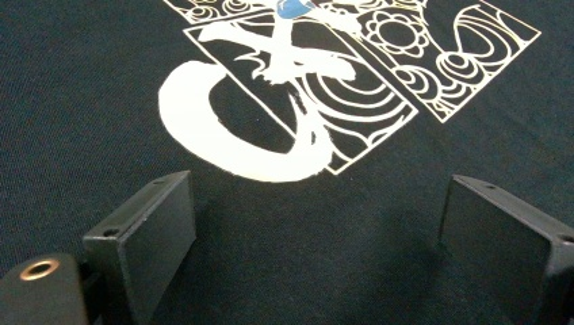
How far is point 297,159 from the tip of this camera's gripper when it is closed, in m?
0.01

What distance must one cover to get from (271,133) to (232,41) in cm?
6.0

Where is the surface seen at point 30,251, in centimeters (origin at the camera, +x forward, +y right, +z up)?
(9.1, -8.0, -2.8)

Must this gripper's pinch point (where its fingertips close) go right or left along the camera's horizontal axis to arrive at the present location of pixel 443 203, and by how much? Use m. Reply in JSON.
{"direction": "right", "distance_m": 0.050}

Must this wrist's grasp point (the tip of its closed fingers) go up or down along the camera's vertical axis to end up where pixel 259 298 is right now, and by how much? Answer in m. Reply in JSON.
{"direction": "down", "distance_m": 0.034}

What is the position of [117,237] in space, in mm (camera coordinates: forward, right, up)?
(56, -32, -14)

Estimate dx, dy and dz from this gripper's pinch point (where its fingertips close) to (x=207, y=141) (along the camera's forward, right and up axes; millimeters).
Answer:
(3, -41, 16)

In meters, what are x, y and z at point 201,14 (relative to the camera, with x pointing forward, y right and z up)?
(0.157, -0.046, 0.080)

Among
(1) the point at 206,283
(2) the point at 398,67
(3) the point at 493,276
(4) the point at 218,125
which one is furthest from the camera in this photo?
(2) the point at 398,67

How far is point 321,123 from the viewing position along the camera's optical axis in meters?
0.13

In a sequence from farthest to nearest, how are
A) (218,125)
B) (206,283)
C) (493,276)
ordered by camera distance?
(218,125)
(206,283)
(493,276)

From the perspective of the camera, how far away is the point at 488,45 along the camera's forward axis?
0.541ft

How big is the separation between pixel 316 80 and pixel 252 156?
2.01 inches

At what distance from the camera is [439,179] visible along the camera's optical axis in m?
0.12

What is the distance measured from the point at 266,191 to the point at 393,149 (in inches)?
2.21

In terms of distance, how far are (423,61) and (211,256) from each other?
0.14 metres

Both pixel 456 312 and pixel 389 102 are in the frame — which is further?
pixel 389 102

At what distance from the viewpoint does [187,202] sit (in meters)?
0.08

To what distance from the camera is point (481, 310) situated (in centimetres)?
9.2

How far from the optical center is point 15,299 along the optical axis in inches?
1.84

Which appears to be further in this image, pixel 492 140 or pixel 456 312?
pixel 492 140

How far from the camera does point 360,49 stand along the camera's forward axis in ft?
0.50

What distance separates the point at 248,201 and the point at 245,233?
12 mm

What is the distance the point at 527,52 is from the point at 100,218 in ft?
0.74

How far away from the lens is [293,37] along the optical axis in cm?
15.3

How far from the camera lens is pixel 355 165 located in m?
0.12

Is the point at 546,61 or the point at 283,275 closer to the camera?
the point at 283,275
